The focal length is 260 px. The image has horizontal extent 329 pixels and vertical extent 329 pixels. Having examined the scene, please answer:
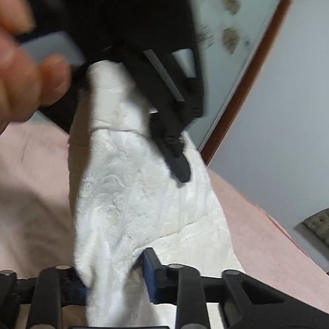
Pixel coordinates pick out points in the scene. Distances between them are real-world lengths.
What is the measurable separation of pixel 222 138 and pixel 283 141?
1.289 feet

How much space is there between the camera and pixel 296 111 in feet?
4.474

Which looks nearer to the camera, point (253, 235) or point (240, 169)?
point (253, 235)

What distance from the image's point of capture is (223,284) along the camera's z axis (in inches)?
3.37

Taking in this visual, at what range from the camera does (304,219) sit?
1.267 metres

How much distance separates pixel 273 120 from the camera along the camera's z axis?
1.444 meters

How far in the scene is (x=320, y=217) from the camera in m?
1.187

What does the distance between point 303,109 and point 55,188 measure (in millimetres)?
1483

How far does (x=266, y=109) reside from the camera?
1472 mm

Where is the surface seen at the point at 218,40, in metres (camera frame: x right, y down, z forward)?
(0.305, -0.658, 1.232)

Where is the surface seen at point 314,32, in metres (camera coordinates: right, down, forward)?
(0.985, -0.867, 1.294)

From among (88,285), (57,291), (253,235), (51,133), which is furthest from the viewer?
(253,235)

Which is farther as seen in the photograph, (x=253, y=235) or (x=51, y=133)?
(x=253, y=235)

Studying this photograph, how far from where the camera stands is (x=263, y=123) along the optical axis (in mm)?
1480

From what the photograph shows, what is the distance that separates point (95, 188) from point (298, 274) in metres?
0.412

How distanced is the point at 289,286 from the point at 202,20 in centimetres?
114.0

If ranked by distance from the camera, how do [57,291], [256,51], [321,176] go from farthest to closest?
[256,51]
[321,176]
[57,291]

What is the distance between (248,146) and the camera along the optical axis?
1.526 m

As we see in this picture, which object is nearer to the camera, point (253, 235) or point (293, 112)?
point (253, 235)

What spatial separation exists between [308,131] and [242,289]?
1.495 m

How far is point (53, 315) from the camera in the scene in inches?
2.22

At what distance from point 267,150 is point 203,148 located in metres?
0.422

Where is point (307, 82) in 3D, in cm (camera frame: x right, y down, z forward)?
(87.1, -51.1, 133.0)
